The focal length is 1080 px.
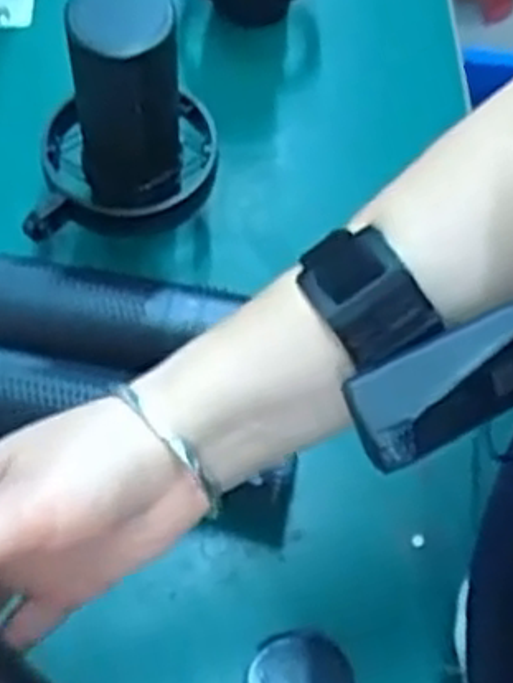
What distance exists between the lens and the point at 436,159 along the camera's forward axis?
403 millimetres

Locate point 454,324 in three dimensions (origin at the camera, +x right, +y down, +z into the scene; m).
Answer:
(0.070, -0.006, 0.379)

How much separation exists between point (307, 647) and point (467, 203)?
251mm

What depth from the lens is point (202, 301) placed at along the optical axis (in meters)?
0.566

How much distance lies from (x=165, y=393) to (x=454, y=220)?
121 millimetres

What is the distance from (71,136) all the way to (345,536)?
0.276 m

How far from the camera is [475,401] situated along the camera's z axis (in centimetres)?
35.9

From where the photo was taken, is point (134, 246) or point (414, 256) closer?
point (414, 256)

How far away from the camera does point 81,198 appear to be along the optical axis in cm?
61.6

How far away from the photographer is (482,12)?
1.912 meters

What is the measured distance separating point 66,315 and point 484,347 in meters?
0.268

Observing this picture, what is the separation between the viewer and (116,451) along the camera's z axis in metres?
0.381

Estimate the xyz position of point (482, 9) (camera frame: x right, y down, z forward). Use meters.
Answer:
(0.414, -0.607, 1.900)

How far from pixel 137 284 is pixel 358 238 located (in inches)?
8.28

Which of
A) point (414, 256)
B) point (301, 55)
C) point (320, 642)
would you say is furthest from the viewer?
point (301, 55)

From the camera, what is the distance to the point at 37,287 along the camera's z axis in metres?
0.569

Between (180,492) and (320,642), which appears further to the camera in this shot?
(320,642)

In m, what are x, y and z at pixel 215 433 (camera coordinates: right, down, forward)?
(-0.014, 0.032, 0.390)

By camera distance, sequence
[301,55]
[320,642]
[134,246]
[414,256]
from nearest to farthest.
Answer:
[414,256], [320,642], [134,246], [301,55]

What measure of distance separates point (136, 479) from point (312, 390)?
0.224 feet

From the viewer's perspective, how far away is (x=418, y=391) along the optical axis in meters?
0.357

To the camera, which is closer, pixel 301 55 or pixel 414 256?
pixel 414 256

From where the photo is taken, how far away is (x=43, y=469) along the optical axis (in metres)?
0.374
